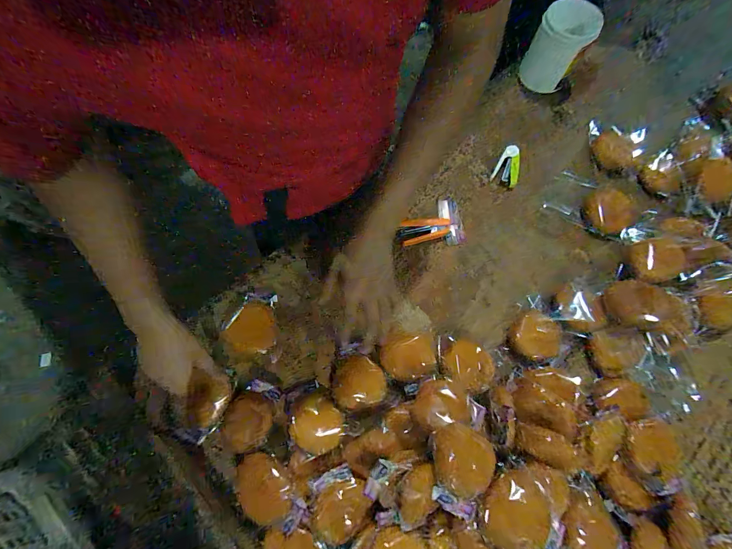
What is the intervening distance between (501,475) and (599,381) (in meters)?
0.23

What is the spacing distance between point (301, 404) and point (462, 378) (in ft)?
0.83

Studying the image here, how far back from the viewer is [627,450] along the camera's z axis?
48.7 centimetres

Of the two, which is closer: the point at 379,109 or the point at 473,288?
the point at 379,109

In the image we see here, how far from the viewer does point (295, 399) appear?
0.51 meters

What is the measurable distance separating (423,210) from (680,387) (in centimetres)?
50.3

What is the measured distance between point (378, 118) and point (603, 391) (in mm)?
540

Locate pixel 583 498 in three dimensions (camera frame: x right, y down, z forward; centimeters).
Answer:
(29.6, 30.5, 44.4)

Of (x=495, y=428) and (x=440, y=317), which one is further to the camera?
(x=440, y=317)

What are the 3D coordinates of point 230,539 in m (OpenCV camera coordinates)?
(-0.181, 0.352, 0.435)

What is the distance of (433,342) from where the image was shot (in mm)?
546

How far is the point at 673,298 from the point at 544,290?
0.589 feet

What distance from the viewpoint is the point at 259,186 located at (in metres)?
0.51

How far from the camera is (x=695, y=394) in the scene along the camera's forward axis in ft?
1.64

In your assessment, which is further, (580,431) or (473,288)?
(473,288)

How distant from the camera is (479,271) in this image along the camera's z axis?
59.9 centimetres

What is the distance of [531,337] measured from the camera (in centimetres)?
54.7

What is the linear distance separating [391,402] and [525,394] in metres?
0.20

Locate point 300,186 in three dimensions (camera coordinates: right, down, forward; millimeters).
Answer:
(-105, -140, 519)

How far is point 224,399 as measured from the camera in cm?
50.7

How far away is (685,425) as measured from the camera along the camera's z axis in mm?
538
